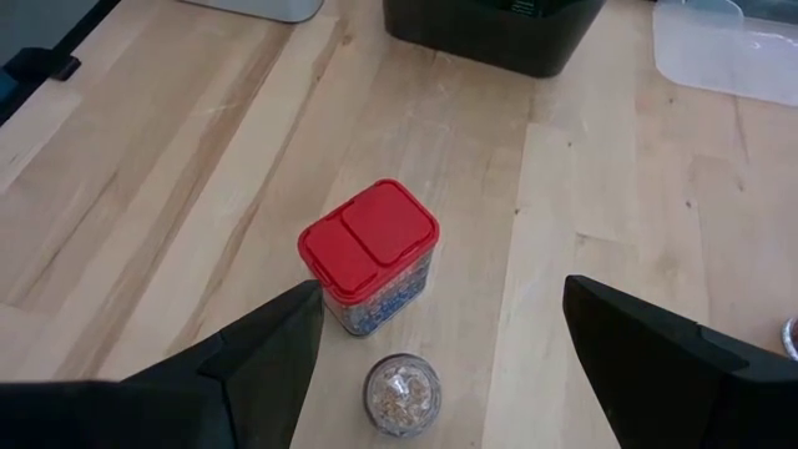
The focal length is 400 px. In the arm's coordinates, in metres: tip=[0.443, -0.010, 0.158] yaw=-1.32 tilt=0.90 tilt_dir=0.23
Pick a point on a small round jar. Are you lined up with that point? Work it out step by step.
Small round jar: pixel (404, 393)
Spot straight below the gripper: (415, 372)
Gap right in the picture ≈ -0.006 m
Gap up in the picture ≈ -0.010 m
Picture right, in the arm's axes = (cos(yaw), sin(yaw)) = (cos(-1.32), sin(-1.32)) = (0.248, -0.969)
Picture up, in the arm's axes = (-sin(yaw), cos(yaw)) = (0.969, 0.248)
Move = gap right × picture right + gap up × picture up = -0.006 × (0.248, -0.969) + (-0.010) × (0.969, 0.248) = (-0.011, 0.003) m
Target = tip + move = (0.443, -0.010) + (-0.011, 0.003) = (0.432, -0.007) m
Length of the move = √((-0.011)² + 0.003²) = 0.011 m
Lined up (within 0.02 m)? 0.011 < 0.02, so yes
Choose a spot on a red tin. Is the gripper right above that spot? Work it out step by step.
Red tin: pixel (369, 255)
Spot straight below the gripper: (415, 372)
Gap right in the picture ≈ -0.023 m
Gap up in the picture ≈ 0.049 m
Picture right, in the arm's axes = (cos(yaw), sin(yaw)) = (cos(-1.32), sin(-1.32)) = (0.248, -0.969)
Picture up, in the arm's axes = (-sin(yaw), cos(yaw)) = (0.969, 0.248)
Move = gap right × picture right + gap up × picture up = -0.023 × (0.248, -0.969) + 0.049 × (0.969, 0.248) = (0.042, 0.034) m
Target = tip + move = (0.443, -0.010) + (0.042, 0.034) = (0.485, 0.024) m
Length of the move = √(0.042² + 0.034²) = 0.054 m
Lined up (within 0.02 m)? 0.054 ≥ 0.02, so no
